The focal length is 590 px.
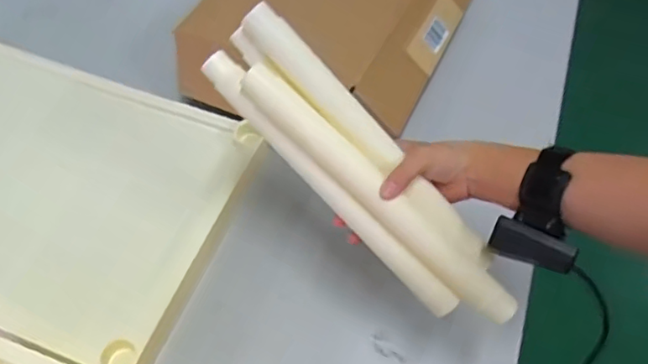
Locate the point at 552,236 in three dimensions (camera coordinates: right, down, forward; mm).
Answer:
(193, 46, 494)

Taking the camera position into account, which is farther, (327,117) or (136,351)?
(136,351)

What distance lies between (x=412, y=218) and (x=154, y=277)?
30.0 cm

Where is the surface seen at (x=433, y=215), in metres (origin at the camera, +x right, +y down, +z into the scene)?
(0.098, 0.030, 0.524)

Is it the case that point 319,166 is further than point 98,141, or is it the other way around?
point 98,141

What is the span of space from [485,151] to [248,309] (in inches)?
11.79

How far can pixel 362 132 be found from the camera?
1.669 feet

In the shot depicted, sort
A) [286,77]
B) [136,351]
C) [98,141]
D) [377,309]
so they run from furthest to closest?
[98,141], [377,309], [136,351], [286,77]

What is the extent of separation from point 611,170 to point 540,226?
0.248ft

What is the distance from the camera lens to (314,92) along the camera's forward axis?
50.2cm

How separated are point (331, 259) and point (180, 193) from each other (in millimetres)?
200

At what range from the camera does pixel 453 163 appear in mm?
521

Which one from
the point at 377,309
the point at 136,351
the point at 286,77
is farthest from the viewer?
the point at 377,309

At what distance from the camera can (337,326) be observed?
2.085ft

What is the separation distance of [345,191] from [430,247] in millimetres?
90

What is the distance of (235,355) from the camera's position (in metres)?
0.607

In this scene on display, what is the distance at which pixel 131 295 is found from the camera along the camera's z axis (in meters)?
0.628

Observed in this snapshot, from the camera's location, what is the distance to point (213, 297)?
0.630 meters

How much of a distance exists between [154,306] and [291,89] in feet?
0.920

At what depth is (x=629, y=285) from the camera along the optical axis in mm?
489

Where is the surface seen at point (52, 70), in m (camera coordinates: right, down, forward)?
(-0.366, -0.150, 0.789)

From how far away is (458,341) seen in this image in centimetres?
61.7

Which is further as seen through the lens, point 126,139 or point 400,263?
point 126,139
